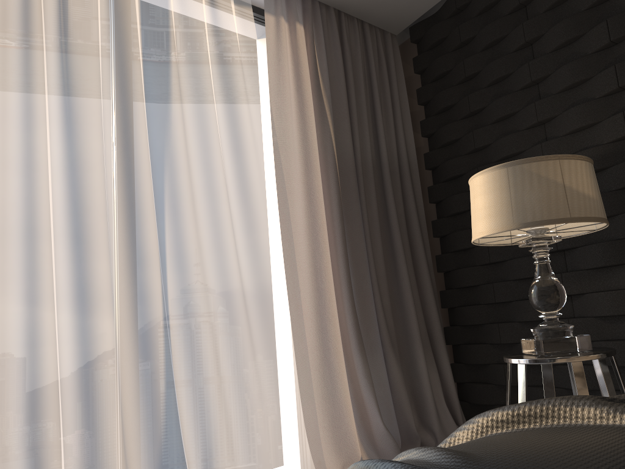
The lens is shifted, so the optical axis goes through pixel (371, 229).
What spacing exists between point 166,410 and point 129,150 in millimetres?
987

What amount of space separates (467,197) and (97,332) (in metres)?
1.84

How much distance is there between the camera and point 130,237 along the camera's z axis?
6.69ft

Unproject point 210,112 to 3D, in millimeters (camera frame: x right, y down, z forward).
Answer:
(-698, -509, 2335)

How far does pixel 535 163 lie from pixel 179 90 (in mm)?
1481

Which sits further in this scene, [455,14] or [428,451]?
[455,14]

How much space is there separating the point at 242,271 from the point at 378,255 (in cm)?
76

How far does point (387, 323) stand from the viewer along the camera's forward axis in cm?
272

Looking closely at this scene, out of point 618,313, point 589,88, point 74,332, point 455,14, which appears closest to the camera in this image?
point 74,332

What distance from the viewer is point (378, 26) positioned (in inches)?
127

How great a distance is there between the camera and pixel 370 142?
297cm

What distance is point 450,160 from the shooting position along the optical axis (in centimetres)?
293

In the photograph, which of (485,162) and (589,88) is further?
(485,162)

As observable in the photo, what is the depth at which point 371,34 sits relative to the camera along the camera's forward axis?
10.6ft

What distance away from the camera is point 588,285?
89.4 inches

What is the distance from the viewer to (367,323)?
264 cm

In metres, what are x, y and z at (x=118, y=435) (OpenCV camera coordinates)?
(-0.86, 0.70, 1.82)

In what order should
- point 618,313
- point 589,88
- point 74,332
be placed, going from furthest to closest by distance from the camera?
point 589,88 → point 618,313 → point 74,332

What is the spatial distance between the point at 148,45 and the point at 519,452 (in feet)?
7.36

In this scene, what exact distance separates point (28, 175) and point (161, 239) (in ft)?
1.68

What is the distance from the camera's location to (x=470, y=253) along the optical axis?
2.85 metres

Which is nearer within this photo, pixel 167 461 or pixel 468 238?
pixel 167 461

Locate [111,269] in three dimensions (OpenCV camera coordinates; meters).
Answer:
(-0.96, 0.15, 1.98)
